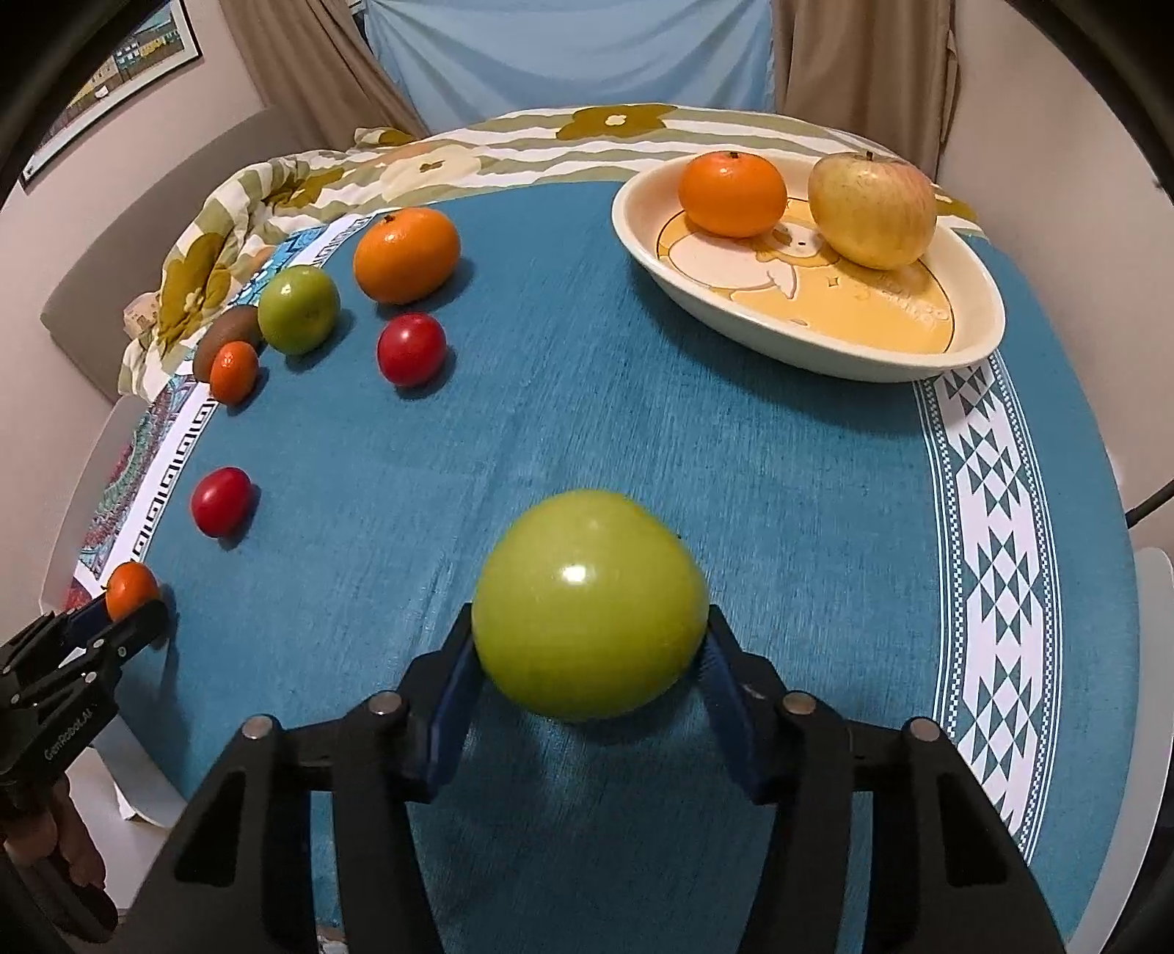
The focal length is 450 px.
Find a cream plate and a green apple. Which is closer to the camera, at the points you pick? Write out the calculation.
Cream plate: at (780, 293), depth ≈ 17.7 cm
Green apple: at (588, 601), depth ≈ 8.1 cm
Depths: 8.1 < 17.7
Closer: green apple
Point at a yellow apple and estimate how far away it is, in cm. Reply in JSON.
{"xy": [874, 207], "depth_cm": 14.0}
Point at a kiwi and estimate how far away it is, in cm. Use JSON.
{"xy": [238, 323], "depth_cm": 21.1}
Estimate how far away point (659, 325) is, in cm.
18.1
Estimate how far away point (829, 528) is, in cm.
13.1
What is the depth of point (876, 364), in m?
0.121
